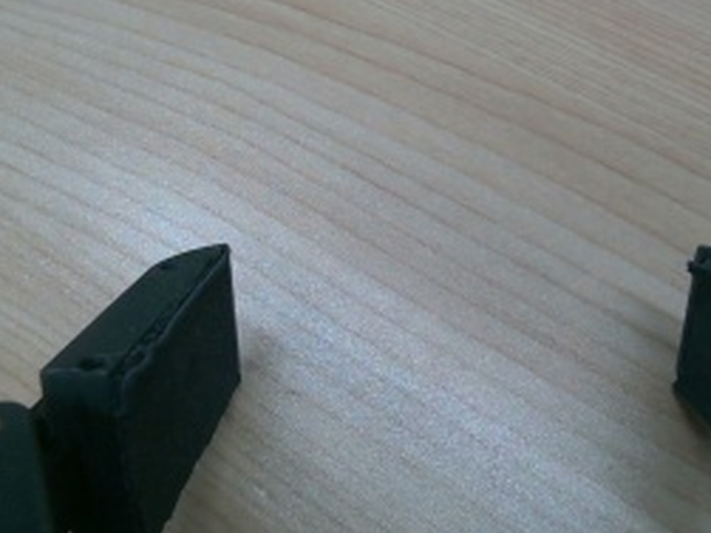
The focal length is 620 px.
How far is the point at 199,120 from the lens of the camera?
133mm

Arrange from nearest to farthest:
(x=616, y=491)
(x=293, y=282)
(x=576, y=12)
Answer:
(x=616, y=491), (x=293, y=282), (x=576, y=12)

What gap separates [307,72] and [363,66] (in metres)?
0.013

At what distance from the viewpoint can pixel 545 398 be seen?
0.329ft

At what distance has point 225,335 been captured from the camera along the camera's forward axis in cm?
8.6

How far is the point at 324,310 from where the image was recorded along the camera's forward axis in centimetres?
11.1

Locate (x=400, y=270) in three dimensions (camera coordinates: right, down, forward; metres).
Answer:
(0.009, 0.001, 0.113)

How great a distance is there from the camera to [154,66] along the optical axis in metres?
0.141

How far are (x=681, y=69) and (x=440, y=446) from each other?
98 millimetres

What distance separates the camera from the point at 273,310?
4.41 inches

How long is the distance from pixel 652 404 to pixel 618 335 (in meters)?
0.012

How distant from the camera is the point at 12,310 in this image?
0.380 ft

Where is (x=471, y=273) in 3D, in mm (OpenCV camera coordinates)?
(21, 1, 112)

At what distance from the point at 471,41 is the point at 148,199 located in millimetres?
79

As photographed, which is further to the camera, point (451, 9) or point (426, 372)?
point (451, 9)

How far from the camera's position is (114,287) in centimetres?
11.6

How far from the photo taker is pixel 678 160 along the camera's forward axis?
119 mm

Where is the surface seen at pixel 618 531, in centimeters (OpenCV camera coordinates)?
(4.0, 4.0, 9.1)

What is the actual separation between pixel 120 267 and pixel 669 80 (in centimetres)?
12.0

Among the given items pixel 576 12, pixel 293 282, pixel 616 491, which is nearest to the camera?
pixel 616 491

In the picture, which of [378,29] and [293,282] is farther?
[378,29]

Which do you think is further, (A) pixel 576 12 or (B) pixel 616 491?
(A) pixel 576 12

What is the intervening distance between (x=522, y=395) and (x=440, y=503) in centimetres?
2.2
